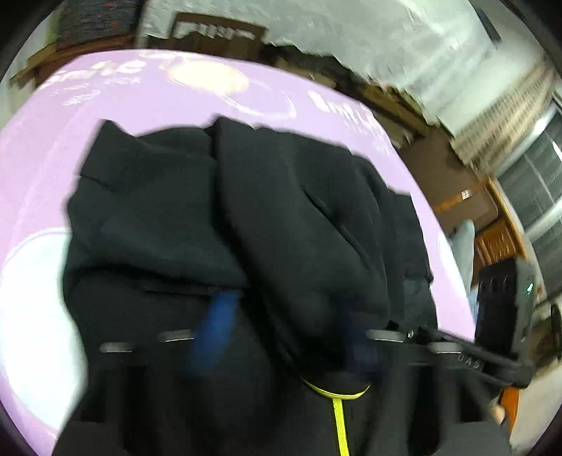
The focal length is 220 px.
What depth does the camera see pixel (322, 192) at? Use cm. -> 17.9 cm
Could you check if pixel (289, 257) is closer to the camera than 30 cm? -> yes
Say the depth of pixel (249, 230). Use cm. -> 13.3 cm
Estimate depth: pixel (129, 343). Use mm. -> 93 mm
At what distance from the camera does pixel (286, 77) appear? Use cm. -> 41.1 cm
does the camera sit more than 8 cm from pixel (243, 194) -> yes
